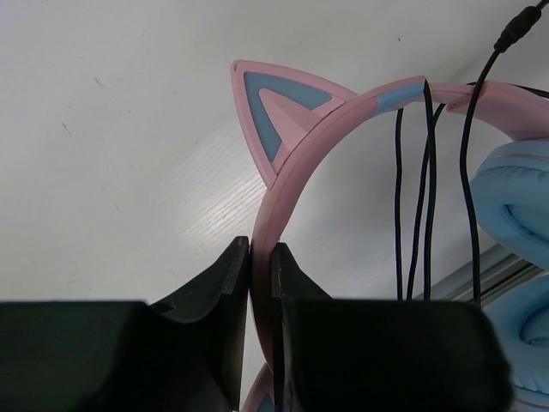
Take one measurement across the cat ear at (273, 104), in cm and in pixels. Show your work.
True size ≈ 4.1 cm
Opposite edges: (232, 66), (306, 135)
Size in pixels = √((306 - 232)² + (135 - 66)²) = 101 px
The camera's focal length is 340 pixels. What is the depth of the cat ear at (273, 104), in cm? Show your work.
Distance = focal length · true size / size in pixels = 340 · 4.1 / 101 = 13.8 cm
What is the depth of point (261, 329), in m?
0.14
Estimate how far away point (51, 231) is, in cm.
39.1
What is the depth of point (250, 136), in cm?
13.4
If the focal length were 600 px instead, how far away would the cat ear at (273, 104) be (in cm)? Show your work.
Distance = focal length · true size / size in pixels = 600 · 4.1 / 101 = 24.4 cm
